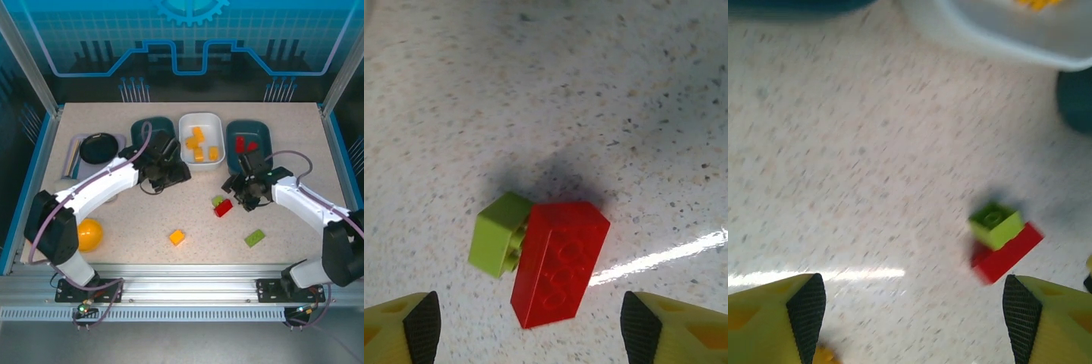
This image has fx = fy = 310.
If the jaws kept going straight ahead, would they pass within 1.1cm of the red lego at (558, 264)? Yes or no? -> no
